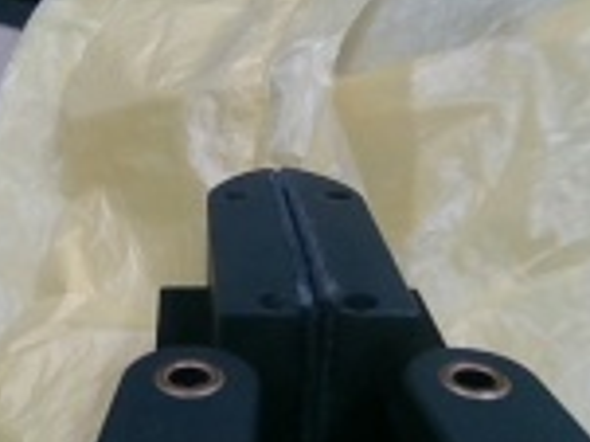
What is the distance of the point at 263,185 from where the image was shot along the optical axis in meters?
0.122

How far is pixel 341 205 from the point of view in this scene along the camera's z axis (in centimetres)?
11.0

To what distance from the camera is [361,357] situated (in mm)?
82

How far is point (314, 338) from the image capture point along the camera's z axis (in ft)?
0.268

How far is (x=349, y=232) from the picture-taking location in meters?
0.098

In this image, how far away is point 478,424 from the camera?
68 mm

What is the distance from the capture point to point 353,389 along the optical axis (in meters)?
0.083

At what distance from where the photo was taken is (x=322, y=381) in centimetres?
8.2
